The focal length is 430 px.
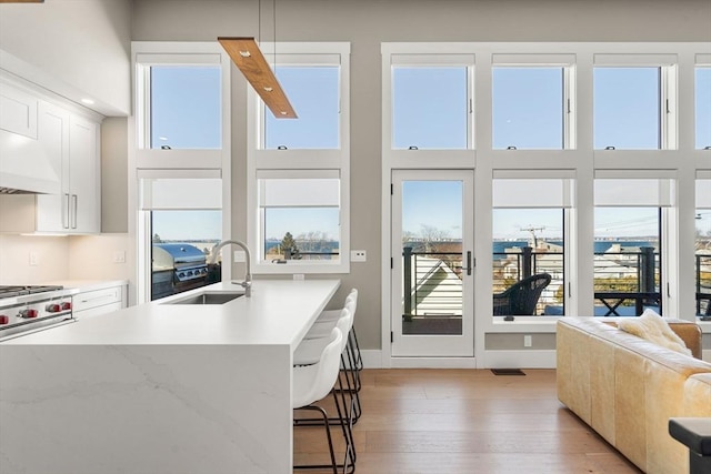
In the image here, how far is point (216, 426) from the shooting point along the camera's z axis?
1.53 meters

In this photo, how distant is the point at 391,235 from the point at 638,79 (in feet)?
9.98

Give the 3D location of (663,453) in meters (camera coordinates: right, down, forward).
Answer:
(1.49, 1.05, 2.08)

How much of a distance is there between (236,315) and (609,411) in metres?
2.23

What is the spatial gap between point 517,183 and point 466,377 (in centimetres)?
200

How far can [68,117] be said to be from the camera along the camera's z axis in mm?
3881

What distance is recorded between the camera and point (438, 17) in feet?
14.2

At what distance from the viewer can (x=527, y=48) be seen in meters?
4.31

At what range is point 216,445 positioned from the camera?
153cm

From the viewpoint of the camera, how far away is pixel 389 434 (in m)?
2.81

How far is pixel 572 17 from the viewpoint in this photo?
433cm

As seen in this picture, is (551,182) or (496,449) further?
(551,182)

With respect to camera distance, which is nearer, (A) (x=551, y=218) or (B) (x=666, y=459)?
(B) (x=666, y=459)

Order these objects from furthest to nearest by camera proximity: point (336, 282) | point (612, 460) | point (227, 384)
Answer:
point (336, 282)
point (612, 460)
point (227, 384)

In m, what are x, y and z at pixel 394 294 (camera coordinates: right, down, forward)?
(0.40, 0.59, 4.37)

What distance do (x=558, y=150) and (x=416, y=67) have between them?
1.67 metres

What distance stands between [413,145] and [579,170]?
5.51 feet

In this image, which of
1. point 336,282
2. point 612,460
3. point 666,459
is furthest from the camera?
point 336,282

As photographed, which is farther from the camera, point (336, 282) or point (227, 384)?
point (336, 282)

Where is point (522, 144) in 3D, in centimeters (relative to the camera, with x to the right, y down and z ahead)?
(172, -95, 441)

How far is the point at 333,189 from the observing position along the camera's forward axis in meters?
4.38

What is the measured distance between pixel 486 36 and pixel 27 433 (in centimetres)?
464

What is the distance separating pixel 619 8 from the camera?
4332mm
